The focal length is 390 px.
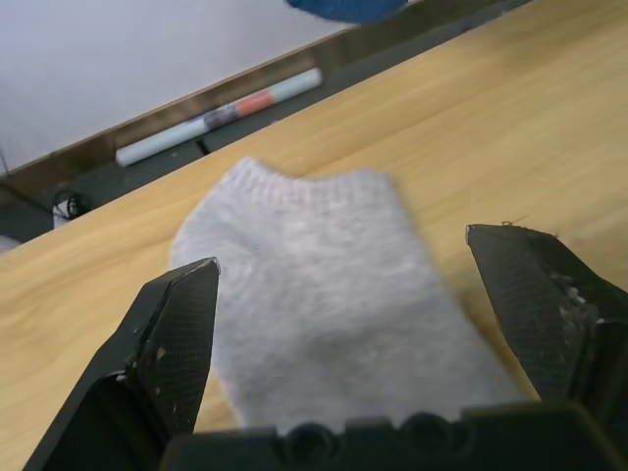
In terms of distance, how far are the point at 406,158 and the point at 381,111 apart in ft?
0.093

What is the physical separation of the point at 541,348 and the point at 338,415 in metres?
0.059

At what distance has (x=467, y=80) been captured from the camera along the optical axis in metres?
0.161

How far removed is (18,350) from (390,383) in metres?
0.143

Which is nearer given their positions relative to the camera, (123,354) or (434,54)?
(123,354)

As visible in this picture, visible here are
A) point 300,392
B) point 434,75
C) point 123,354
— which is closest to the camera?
point 123,354

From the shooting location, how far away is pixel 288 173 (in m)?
0.154

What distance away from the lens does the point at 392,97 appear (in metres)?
0.166

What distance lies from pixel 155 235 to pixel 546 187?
5.89 inches

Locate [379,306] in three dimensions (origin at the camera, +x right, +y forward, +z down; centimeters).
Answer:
(2.0, 11.8, 2.2)

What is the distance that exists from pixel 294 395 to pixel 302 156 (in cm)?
9.1

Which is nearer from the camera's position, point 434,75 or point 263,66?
point 434,75

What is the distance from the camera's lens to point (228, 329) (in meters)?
0.131

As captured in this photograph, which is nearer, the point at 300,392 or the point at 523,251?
the point at 523,251

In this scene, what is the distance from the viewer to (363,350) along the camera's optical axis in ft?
0.373

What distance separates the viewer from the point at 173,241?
0.158 metres

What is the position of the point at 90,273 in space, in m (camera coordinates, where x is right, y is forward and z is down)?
(-0.092, 0.160, 0.016)

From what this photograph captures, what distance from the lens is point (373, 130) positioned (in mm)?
158

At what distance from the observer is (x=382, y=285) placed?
0.394 feet

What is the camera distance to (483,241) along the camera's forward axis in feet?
0.354

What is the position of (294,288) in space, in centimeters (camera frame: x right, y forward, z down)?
(-0.6, 12.6, 1.8)

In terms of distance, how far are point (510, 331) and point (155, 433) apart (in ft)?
0.263

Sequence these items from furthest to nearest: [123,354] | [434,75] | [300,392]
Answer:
[434,75]
[300,392]
[123,354]
